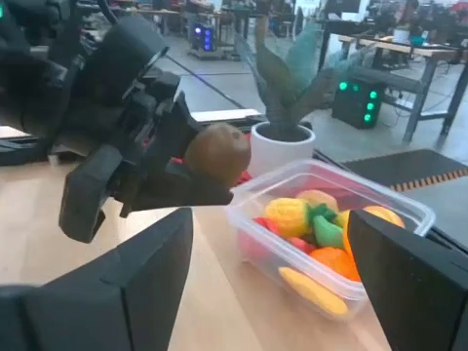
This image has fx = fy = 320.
**Question:** Should you shift left or right to be lined up with the fruit at (303, 284)? Reply in plain English.
**Answer:** My answer: right.

**Question:** In the wrist view, how should the gripper be shifted to sit in line with the toy orange at (333, 257)? Reply in plain English.
**Answer:** Shift it 7.8 centimetres right and 12.6 centimetres down.

**Question:** What's the remaining forward stroke to the fruit at (303, 284)? Reply in plain English.
**Answer:** The fruit at (303, 284): 13.2 centimetres.

**Question:** Should the arm shift up or down, in the image from its camera, to be aimed at the fruit at (303, 284)? Reply in plain English.
**Answer:** Move down in the image.

**Question:** How far forward along the gripper's pointing direction does the container at (266, 250) sit relative to the gripper's fingertips? Reply in plain English.
**Answer:** About 15.6 centimetres, forward only.

